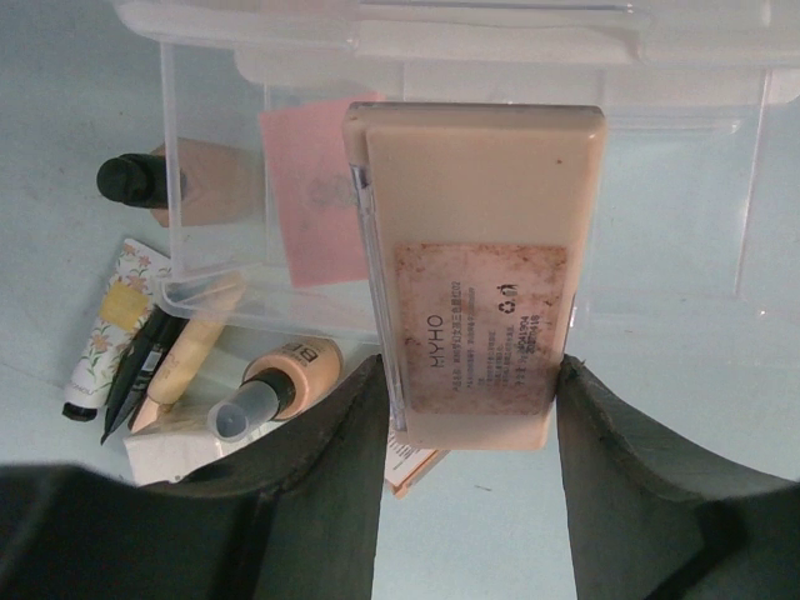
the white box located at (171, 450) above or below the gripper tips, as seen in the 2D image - below
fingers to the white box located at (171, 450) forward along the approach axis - 1.7 inches
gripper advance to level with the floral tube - 4.3 inches
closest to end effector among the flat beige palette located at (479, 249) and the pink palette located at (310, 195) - the flat beige palette
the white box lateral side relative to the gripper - left
